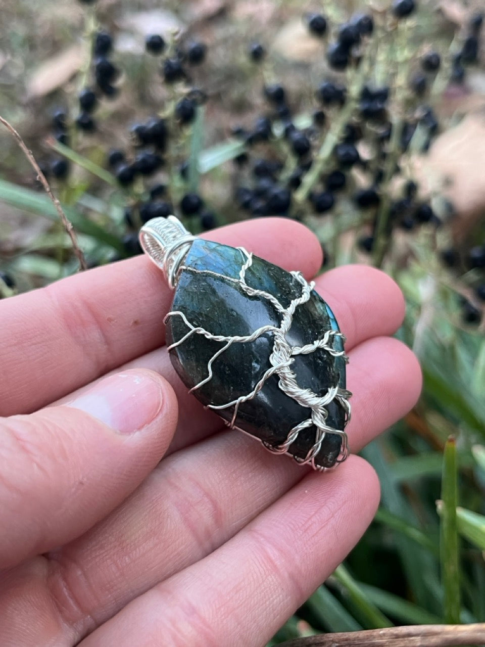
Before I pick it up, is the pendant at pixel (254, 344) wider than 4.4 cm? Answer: no
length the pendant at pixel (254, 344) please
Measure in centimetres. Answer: about 5.6 cm
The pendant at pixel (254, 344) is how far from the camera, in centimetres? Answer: about 16.0 cm
